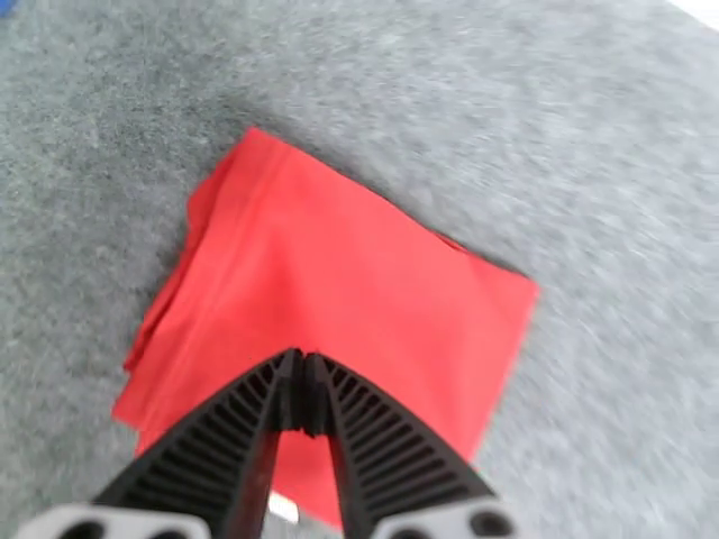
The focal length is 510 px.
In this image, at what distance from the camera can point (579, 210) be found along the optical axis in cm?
29.1

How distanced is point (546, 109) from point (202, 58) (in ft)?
0.649

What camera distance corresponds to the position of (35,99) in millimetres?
263

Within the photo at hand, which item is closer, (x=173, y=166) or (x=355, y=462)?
(x=355, y=462)

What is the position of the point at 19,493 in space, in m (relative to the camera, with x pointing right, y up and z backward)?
(-0.163, -0.112, -0.249)

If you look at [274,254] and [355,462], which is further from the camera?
[274,254]

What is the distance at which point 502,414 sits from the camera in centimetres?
27.2

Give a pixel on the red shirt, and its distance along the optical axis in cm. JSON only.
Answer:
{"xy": [338, 304], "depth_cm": 23.5}

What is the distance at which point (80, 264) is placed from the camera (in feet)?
0.848

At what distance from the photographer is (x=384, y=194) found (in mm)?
282

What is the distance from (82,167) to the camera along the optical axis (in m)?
0.262

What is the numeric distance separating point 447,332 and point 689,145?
19.4 cm

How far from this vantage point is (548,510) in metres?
0.269

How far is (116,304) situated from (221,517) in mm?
204

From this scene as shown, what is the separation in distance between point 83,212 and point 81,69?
77 millimetres

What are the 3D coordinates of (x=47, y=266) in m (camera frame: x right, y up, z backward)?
(-0.152, -0.001, -0.257)

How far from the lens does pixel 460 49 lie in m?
0.301

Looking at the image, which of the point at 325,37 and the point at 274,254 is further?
the point at 325,37
